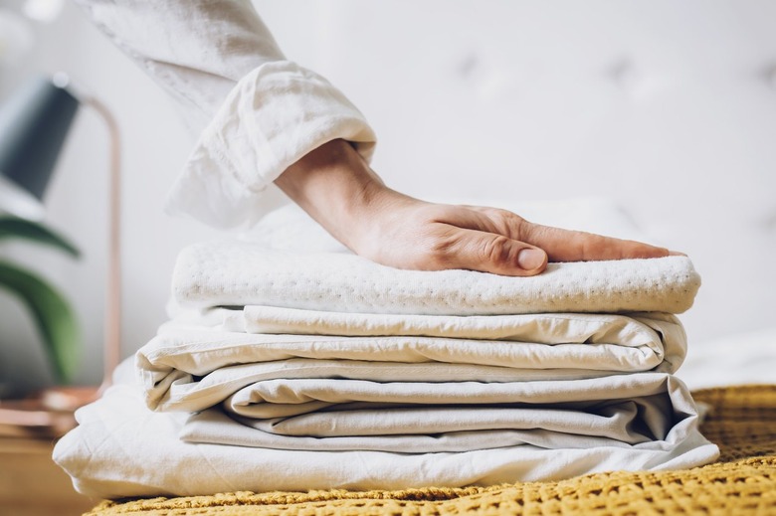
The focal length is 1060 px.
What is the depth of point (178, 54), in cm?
72.7
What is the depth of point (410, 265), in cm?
62.7
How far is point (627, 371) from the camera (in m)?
0.597
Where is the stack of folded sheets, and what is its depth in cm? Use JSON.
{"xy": [393, 376], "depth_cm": 60.6}
